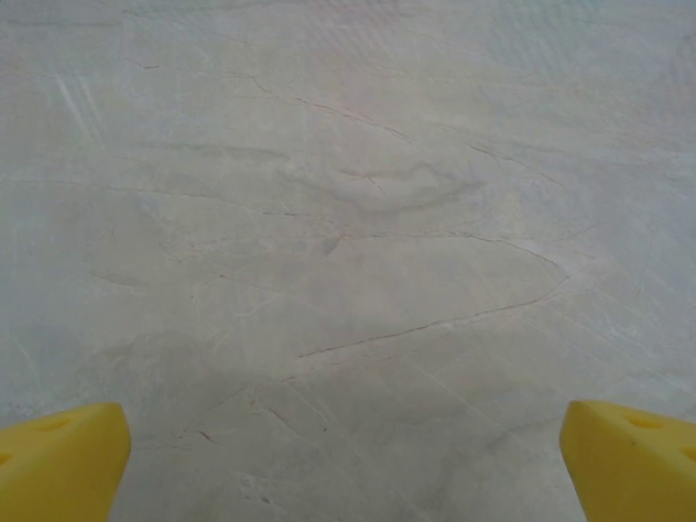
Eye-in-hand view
Which is more close to camera, the spot at pixel (453, 507) or the spot at pixel (111, 180)?
(A) the spot at pixel (453, 507)
(B) the spot at pixel (111, 180)
-> (A) the spot at pixel (453, 507)
Distance of the spot at pixel (95, 176) from the lens?
(A) 631 millimetres
(B) 1109 millimetres
(C) 359 millimetres
(D) 205 millimetres
-> (D) 205 millimetres
How much farther from the viewer is the spot at pixel (415, 87) than the spot at pixel (208, 221)?
(A) 35 millimetres
(B) 75 millimetres
-> (B) 75 millimetres
What distance is there between the spot at pixel (142, 105) and the spot at pixel (415, 87)?
(A) 87 millimetres
(B) 26 millimetres
(C) 161 millimetres
(D) 47 millimetres
-> (C) 161 millimetres
I need to know: is the spot at pixel (142, 105) over 520 millimetres from the camera?
(A) No
(B) Yes
-> (A) No
What depth does the camera see the spot at pixel (431, 159) at?
(A) 226 millimetres
(B) 336 millimetres
-> (A) 226 millimetres
